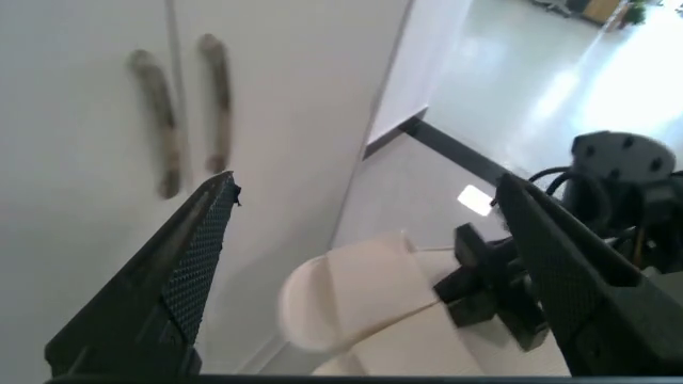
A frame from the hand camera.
What is the depth value of the point at column 415, row 332, in centimeters?

I'd say 27.1 cm.

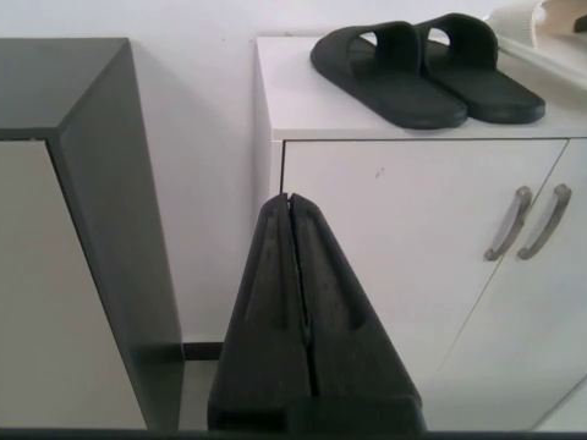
What is the depth value of the point at column 171, row 298, in centimeters?

I'd say 74.0 cm.

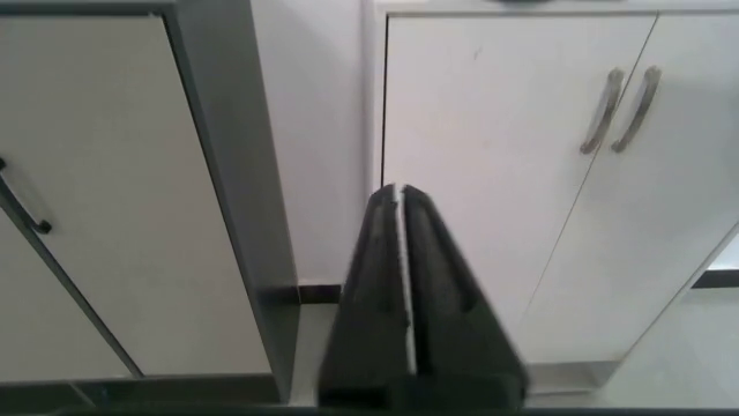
What is the depth value of the point at column 201, row 331, in centimeters?

I'd say 56.7 cm.

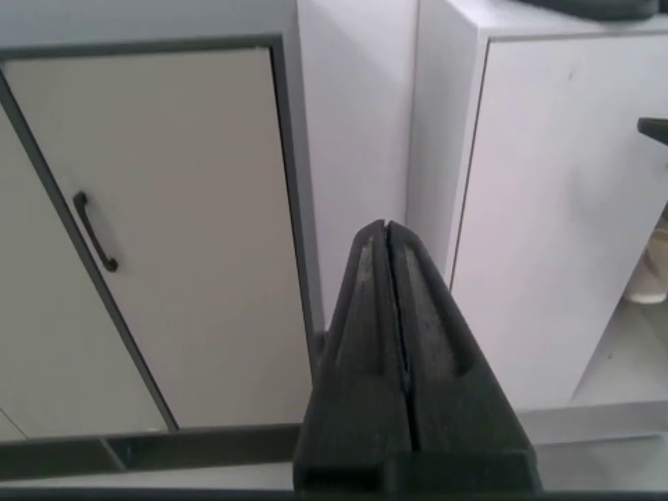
What is the depth value of the point at column 530, row 89, in centimeters?

I'd say 39.7 cm.

